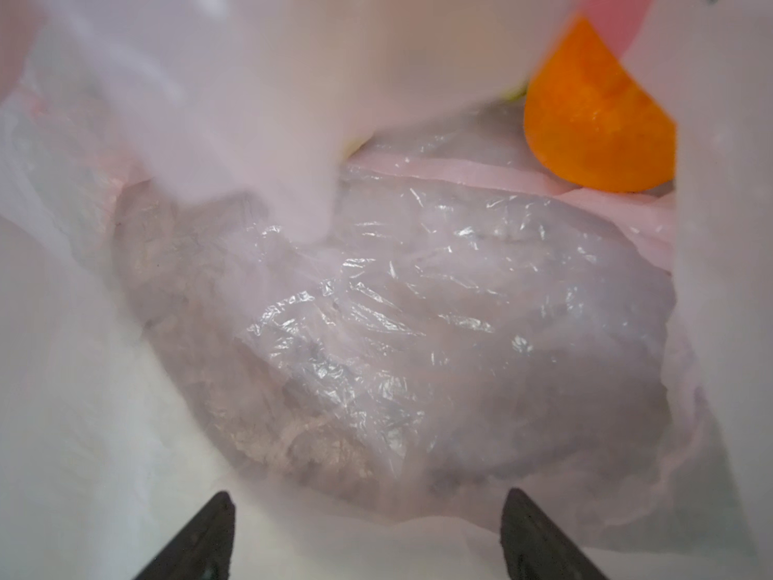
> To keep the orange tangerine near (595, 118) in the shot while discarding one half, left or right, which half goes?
Left
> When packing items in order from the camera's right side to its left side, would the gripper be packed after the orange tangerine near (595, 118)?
Yes
